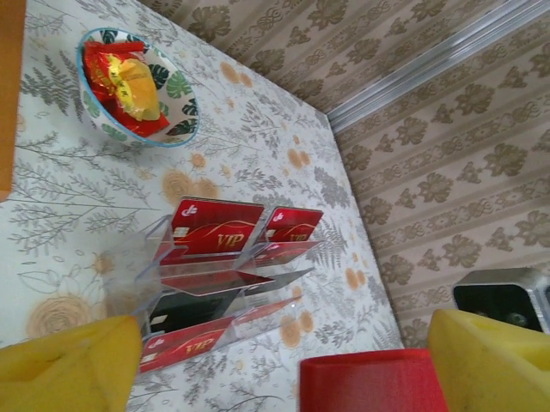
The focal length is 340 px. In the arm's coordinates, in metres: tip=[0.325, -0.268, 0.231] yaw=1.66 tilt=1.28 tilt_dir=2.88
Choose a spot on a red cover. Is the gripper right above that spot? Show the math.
Red cover: at (382, 381)
Spot straight below the gripper: (18, 404)
Offset right in the image: about 0.042 m
Offset up in the image: about -0.009 m (measured parallel to the ground, though from here the point appears above the landing spot)
Image right, in the arm's axes = (cos(yaw), sin(yaw)) = (cos(1.66), sin(1.66)) = (-0.089, 0.996)
Image up, in the arm's axes = (-sin(yaw), cos(yaw)) = (-0.996, -0.089)
Move = offset right * image right + offset up * image up = 0.042 * (-0.089, 0.996) + (-0.009) * (-0.996, -0.089) = (0.005, 0.043) m
New position = tip + move = (0.325, -0.268) + (0.005, 0.043) = (0.330, -0.225) m
Length of the move = sqrt(0.005^2 + 0.043^2) = 0.043 m
Lined up (within 0.02 m)? 0.043 >= 0.02, so no
